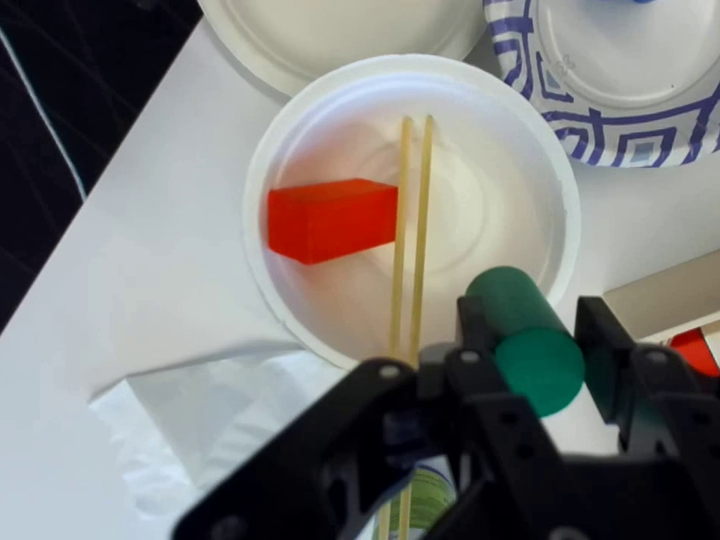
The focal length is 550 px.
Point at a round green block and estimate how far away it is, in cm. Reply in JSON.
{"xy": [539, 358], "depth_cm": 16.2}
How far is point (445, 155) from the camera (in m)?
0.289
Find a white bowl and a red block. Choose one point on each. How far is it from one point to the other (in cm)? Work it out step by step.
White bowl: at (505, 212), depth: about 29.4 cm
Red block: at (332, 218), depth: about 24.8 cm
Difference across the image: about 8.5 cm
Depth difference = 29.4 - 24.8 = 4.6 cm
Distance = sqrt(difference across the image^2 + depth difference^2) = sqrt(8.5^2 + 4.6^2) = 9.7 cm
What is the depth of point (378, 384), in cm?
11.4
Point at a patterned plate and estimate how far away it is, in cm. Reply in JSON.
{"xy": [655, 79], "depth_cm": 28.0}
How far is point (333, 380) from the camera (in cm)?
33.9
